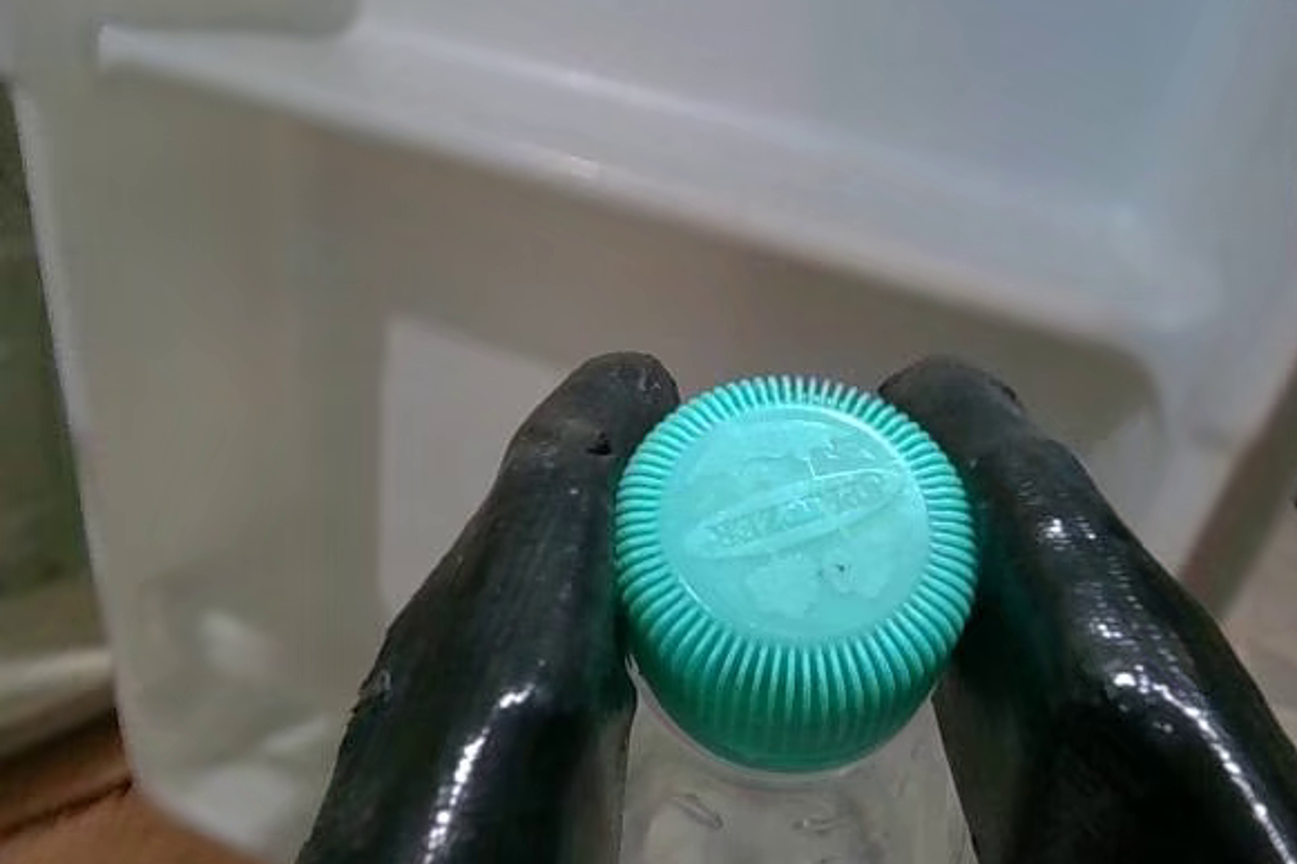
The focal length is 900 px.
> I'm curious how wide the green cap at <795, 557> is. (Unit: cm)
The true width of the green cap at <795, 557> is 2.9 cm.
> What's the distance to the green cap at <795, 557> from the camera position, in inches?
The camera sees the green cap at <795, 557> at a depth of 2.8 in.
